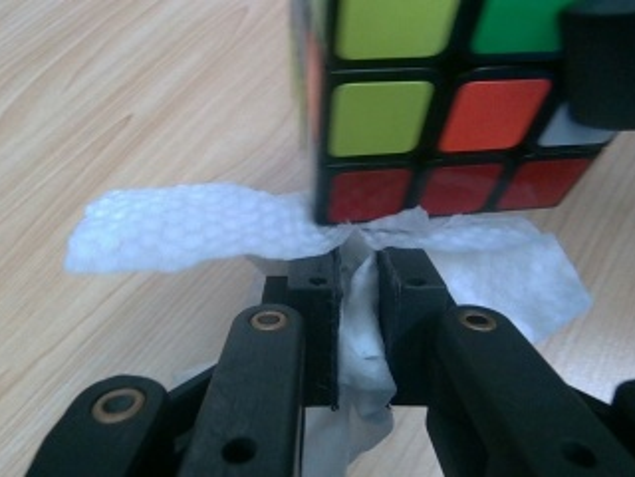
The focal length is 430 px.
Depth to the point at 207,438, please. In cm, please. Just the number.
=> 4.8
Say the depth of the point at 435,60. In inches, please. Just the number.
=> 2.4
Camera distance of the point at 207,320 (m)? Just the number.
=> 0.176
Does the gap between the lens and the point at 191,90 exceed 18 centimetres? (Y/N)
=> Y
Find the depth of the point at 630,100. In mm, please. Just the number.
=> 61
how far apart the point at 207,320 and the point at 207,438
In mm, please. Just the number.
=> 133
